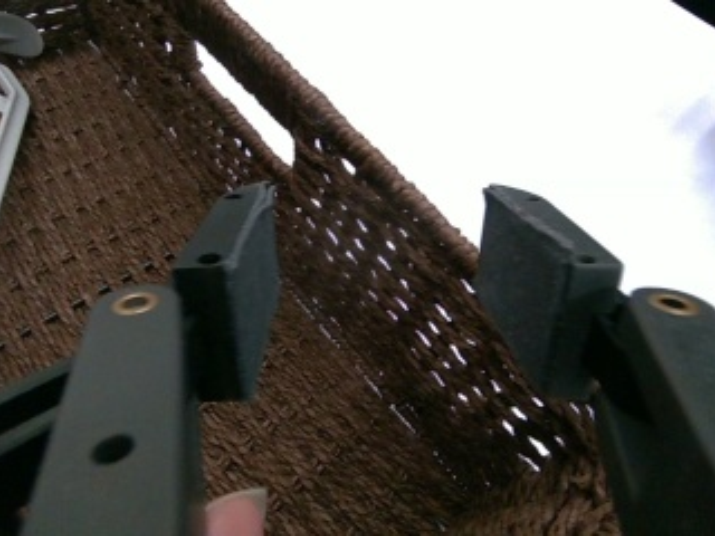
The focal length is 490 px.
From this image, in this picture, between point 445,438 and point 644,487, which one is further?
point 445,438

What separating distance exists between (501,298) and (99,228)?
0.722 ft

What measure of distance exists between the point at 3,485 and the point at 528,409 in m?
0.137

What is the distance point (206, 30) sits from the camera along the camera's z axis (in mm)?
193

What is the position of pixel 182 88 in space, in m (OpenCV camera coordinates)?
(-0.089, -0.092, 0.243)

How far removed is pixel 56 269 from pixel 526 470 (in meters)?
0.227

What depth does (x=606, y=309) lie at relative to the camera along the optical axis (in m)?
0.083

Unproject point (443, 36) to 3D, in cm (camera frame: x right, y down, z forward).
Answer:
(7.2, -19.6, 40.9)

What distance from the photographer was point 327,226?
19.9 cm

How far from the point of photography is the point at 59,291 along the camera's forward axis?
22.7 centimetres

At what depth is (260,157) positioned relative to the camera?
0.713 ft

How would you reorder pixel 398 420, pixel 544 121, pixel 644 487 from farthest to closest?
pixel 544 121, pixel 398 420, pixel 644 487

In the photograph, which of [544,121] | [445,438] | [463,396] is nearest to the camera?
[463,396]

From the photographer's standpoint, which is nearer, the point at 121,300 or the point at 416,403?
the point at 121,300

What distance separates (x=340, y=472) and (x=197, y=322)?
155 millimetres

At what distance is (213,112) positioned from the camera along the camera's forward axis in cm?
23.3

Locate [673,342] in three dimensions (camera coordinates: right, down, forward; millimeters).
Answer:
(44, 11, 68)

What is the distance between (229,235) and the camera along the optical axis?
0.287ft

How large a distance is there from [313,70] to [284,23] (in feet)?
0.185

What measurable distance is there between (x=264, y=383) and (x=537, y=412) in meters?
0.124

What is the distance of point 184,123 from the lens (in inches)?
10.39

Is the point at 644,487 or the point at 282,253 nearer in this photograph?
the point at 644,487

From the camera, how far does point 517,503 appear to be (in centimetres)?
16.2
